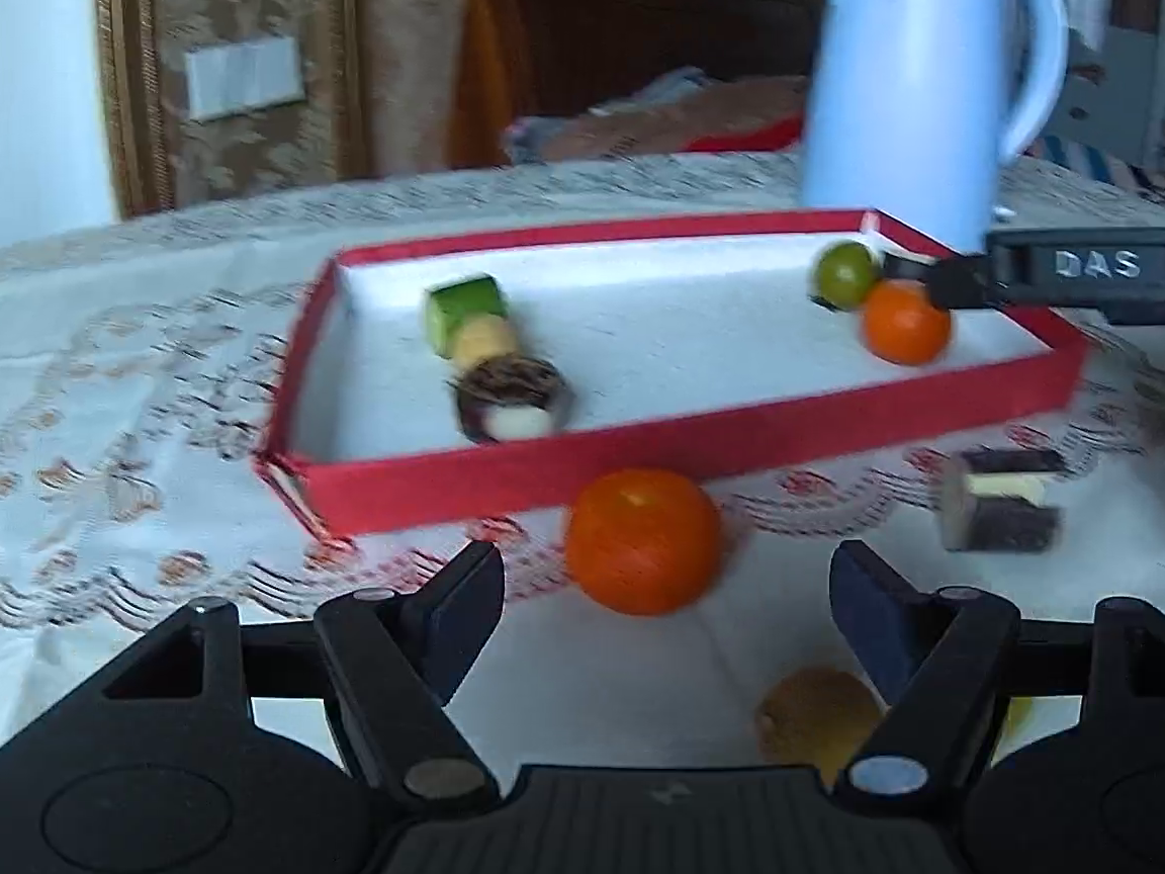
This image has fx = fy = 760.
Scanning the image like a line of English text, which would you come to first, the green fruit at column 846, row 268 or the orange at column 644, row 529? Answer in JSON.
Answer:
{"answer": "the orange"}
To drag a cursor across this photo from the green fruit at column 846, row 268 to the orange at column 644, row 529, which way would you move the mouse, right or left? Answer in JSON.
Answer:
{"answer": "left"}
